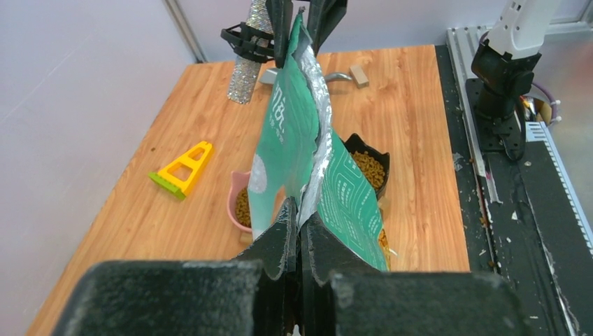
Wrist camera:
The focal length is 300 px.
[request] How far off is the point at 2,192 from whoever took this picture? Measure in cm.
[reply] 47.3 centimetres
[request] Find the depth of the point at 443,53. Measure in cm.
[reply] 75.0 centimetres
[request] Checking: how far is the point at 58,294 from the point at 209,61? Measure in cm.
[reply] 74.0 centimetres
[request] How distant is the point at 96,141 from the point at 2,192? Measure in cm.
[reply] 18.6 centimetres
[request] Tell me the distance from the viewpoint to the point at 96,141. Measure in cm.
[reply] 62.8 centimetres
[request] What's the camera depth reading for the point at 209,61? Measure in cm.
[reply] 98.0 centimetres
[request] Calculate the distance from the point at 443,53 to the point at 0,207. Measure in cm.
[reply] 94.3 centimetres
